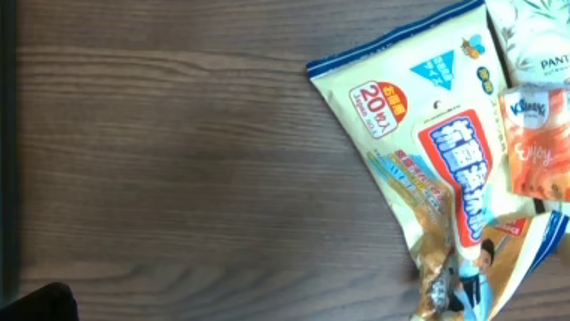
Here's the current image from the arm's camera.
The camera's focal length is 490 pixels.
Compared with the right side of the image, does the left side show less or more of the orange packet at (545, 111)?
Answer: Less.
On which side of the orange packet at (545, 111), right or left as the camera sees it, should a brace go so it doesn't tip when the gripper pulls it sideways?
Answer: Left.
